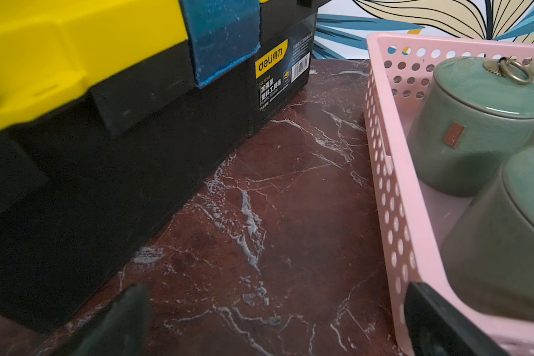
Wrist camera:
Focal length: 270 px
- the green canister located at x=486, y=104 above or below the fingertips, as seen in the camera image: Above.
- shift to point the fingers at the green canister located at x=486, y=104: 14.7 cm right; 2.4 cm up.
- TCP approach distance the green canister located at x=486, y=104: 11.7 cm.
